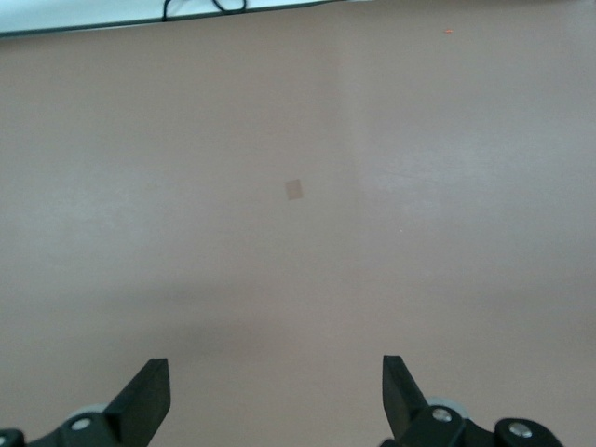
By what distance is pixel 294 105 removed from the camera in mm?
560

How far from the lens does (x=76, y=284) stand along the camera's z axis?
0.569 m

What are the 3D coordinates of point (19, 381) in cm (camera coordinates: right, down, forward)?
(-44.9, 24.5, 57.1)

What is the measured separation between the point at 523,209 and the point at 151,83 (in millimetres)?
614

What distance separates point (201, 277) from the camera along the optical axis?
565 mm

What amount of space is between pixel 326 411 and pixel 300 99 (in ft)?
1.605

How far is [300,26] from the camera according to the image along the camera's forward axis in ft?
1.832

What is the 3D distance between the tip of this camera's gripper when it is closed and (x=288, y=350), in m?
0.420

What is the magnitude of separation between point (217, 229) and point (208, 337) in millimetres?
171

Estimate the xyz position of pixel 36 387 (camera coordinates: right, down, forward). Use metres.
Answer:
(-0.421, 0.256, 0.571)

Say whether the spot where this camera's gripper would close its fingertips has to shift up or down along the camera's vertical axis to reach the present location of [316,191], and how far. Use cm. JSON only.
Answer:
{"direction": "up", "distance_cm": 11.8}

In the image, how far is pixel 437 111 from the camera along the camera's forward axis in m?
0.556

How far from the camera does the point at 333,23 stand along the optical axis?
1.828 ft

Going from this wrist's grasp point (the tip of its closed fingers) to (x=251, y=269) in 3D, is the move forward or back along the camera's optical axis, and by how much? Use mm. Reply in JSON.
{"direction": "forward", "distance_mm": 400}

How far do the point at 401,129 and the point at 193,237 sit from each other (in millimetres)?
365

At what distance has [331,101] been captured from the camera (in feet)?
1.833

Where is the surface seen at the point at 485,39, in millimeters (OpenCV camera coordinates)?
(286, -291, 553)

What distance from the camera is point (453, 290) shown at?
558mm

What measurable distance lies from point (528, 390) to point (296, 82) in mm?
600

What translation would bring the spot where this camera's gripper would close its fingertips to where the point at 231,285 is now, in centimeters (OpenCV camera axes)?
(-9.8, 2.8, 40.0)

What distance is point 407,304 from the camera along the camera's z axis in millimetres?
560

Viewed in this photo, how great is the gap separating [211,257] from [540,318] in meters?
0.520
